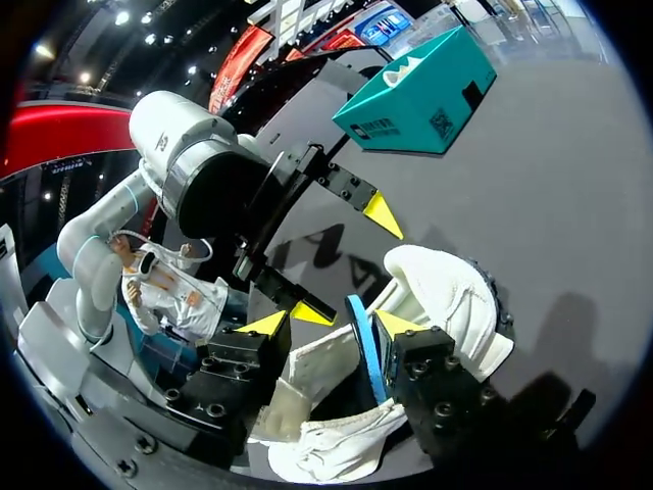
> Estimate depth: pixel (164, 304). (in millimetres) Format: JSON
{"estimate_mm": 988}
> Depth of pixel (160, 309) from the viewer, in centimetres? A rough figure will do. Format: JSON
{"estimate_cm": 98}
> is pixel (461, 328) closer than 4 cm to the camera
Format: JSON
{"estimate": false}
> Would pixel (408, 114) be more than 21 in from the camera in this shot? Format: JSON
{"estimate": false}
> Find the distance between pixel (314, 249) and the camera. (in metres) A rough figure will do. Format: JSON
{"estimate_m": 0.50}
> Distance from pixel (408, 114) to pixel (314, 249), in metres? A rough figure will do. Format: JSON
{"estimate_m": 0.35}
